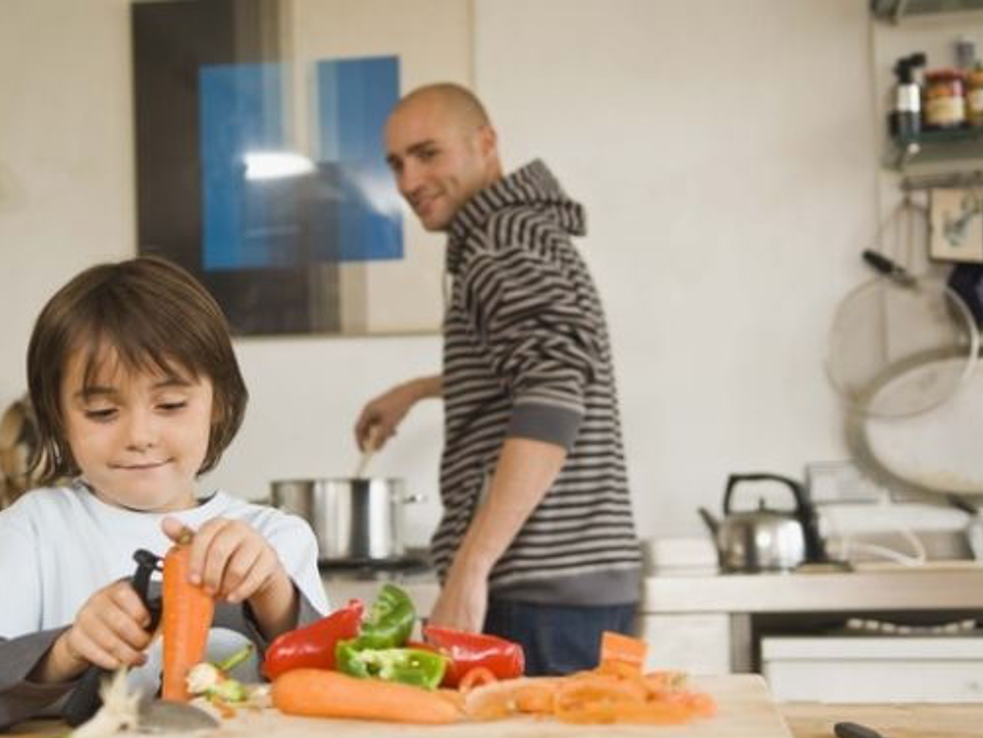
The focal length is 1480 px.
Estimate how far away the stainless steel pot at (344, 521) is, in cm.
243.6
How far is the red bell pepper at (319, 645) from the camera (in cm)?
106.1
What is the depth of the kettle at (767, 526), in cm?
235.0
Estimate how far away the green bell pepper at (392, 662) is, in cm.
100.2
